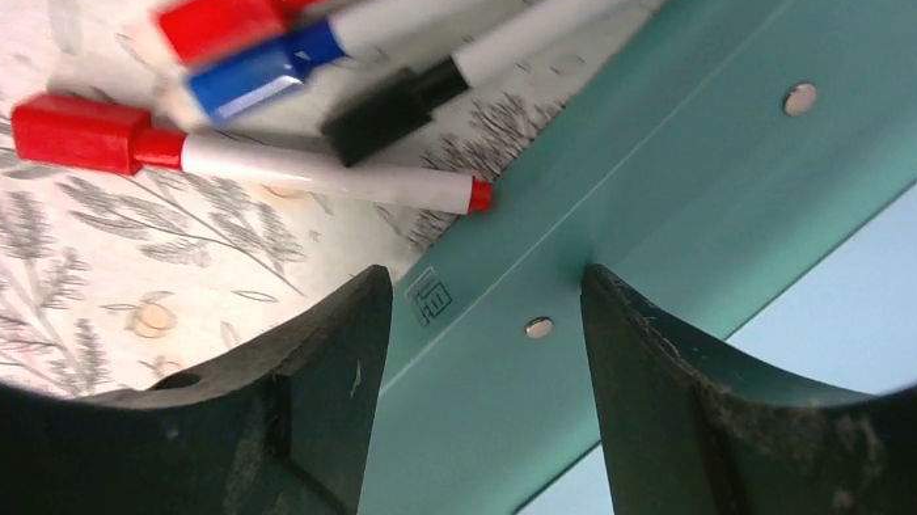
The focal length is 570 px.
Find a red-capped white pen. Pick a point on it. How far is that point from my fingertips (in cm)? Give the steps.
Where the fingertips would meet: pixel (484, 277), depth ≈ 14.9 cm
Red-capped white pen: pixel (75, 131), depth ≈ 12.3 cm
Forward = object depth - fingertip depth = 12.3 - 14.9 = -2.6 cm
Right of the fingertips ≈ -8.9 cm
Down from the fingertips ≈ -3.5 cm
Total distance = sqrt(forward^2 + right^2 + down^2) = sqrt((-2.6)^2 + (-8.9)^2 + (-3.5)^2) = 9.9 cm
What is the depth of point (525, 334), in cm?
16.0
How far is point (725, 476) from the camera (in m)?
0.059
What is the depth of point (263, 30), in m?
0.113
